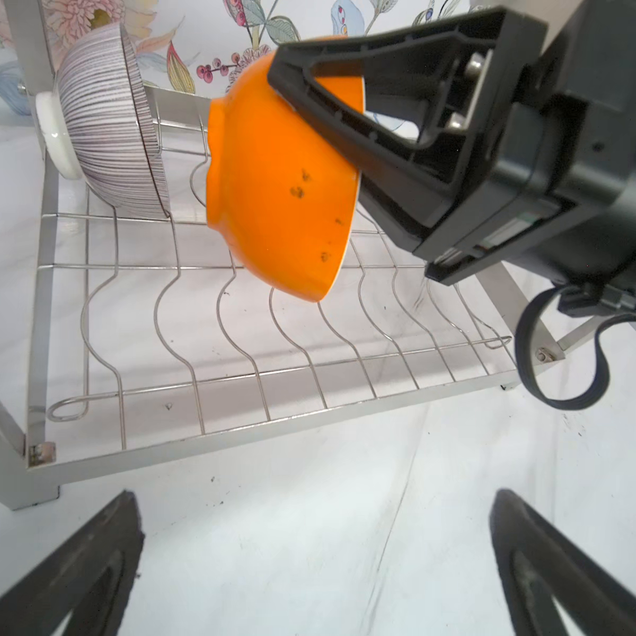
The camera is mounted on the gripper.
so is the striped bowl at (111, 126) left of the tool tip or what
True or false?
true
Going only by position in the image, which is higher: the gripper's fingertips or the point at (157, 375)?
the point at (157, 375)
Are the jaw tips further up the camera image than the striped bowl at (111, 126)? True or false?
false
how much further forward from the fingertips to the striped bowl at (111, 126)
0.161 m
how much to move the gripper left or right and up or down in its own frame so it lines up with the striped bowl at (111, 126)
left 0.112 m, up 0.084 m
